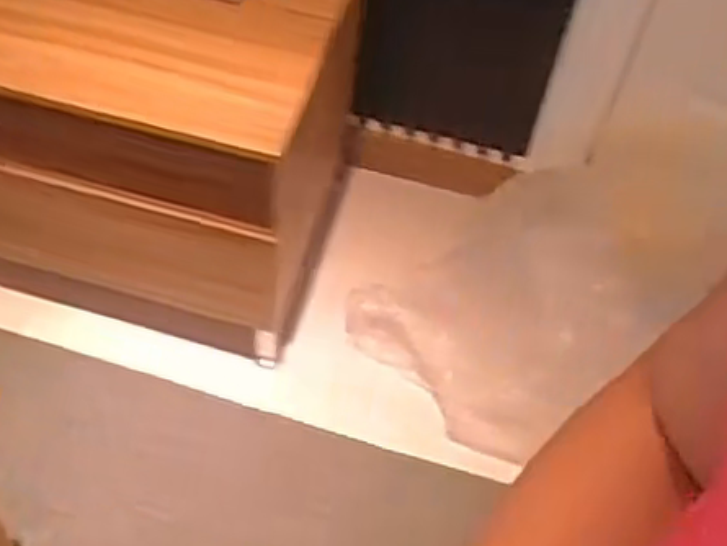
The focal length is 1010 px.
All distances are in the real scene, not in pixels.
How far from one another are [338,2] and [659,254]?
1.697 feet

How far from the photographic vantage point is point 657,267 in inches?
51.52

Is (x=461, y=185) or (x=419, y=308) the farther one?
(x=461, y=185)

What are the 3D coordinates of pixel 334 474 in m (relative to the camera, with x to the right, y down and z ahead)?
(-0.042, 0.268, 1.369)

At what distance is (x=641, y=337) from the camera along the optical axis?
1.303 meters

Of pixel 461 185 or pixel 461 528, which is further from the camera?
pixel 461 185

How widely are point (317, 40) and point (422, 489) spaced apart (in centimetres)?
61.3

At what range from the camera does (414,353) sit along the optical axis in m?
1.422

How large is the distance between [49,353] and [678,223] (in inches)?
33.76

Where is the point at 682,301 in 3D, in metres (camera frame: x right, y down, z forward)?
(0.399, 0.034, 1.300)

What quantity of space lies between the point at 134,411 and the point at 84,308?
19.6 centimetres

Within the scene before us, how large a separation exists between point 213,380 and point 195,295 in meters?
0.185

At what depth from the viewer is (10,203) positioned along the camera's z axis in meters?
1.246

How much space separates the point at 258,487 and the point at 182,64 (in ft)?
1.874

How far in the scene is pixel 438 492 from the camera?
1.365 metres

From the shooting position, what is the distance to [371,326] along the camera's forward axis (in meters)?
1.439

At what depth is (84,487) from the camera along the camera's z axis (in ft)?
4.216

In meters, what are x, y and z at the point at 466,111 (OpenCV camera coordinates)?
(0.157, -0.252, 1.564)

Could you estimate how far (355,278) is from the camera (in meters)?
1.446

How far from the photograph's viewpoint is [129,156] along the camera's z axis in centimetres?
119.8
